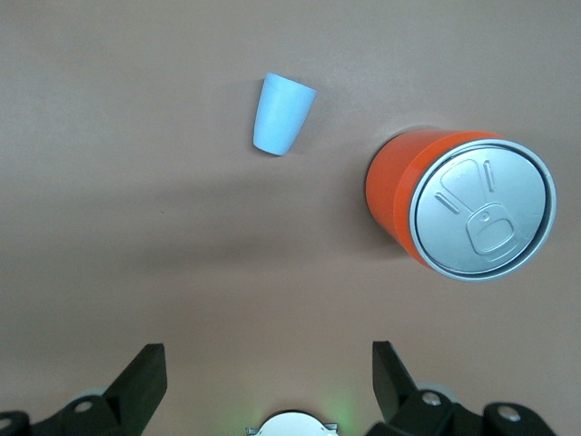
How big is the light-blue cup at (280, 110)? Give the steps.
Actual span ≈ 11.0 cm
Edge pixels: (265, 151), (292, 81)
Apparent span = √((292 − 265)² + (151 − 81)²) = 75 px
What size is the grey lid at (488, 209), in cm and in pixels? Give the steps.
Actual span ≈ 16.0 cm
Edge pixels: (411, 209), (555, 209)
Apparent span = 555 − 411 = 144 px
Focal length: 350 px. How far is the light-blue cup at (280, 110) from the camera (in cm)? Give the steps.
Distance = focal length × actual span / apparent span = 350 × 11.0 / 75 = 51.3 cm
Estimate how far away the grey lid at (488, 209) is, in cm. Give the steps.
Distance = focal length × actual span / apparent span = 350 × 16.0 / 144 = 38.9 cm
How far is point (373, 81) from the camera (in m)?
0.547
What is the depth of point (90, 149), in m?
0.570
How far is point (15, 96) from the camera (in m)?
0.547
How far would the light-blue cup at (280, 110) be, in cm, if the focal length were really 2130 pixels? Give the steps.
Distance = focal length × actual span / apparent span = 2130 × 11.0 / 75 = 312.4 cm
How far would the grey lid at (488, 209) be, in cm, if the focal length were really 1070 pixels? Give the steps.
Distance = focal length × actual span / apparent span = 1070 × 16.0 / 144 = 118.9 cm
